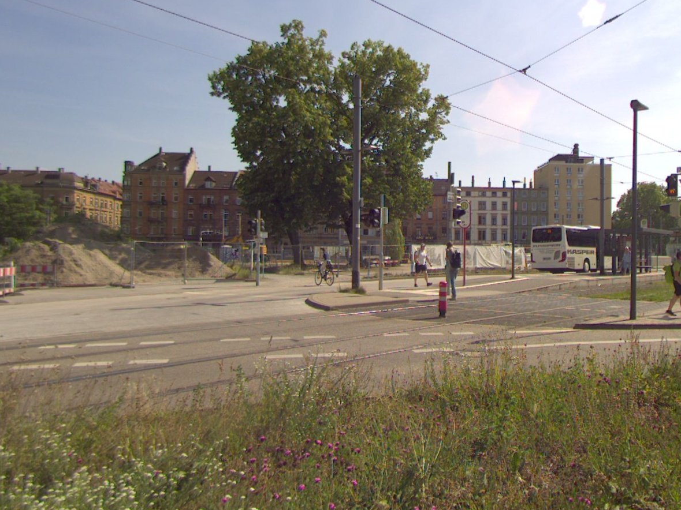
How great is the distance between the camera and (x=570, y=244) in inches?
1410

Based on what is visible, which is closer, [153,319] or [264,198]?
[153,319]

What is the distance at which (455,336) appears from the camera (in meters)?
9.83

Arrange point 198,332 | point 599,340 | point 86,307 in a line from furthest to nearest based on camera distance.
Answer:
point 86,307
point 198,332
point 599,340

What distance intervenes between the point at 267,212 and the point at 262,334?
133ft

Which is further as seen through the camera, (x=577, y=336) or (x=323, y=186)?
(x=323, y=186)

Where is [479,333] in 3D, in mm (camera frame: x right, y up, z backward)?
(2469, -1349, -9908)

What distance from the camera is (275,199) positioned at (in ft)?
165

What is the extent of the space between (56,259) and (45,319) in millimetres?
19923

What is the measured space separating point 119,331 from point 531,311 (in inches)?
344

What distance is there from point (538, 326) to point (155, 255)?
3296 centimetres

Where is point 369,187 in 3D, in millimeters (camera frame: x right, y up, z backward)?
(2554, 5649, -48999)

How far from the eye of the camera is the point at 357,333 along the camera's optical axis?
33.0 ft

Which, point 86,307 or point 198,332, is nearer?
point 198,332

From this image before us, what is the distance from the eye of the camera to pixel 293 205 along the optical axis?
4912cm

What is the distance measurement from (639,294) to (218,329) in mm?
14106

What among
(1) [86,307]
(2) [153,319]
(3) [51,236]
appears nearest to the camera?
(2) [153,319]

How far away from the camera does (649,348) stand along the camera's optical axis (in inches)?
305

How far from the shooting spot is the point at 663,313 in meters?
12.4

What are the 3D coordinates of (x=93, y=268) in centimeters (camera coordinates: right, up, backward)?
(-1260, -64, -3163)

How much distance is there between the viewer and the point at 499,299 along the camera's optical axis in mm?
16571

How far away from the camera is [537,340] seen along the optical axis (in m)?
9.11

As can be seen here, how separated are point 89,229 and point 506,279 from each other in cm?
3043
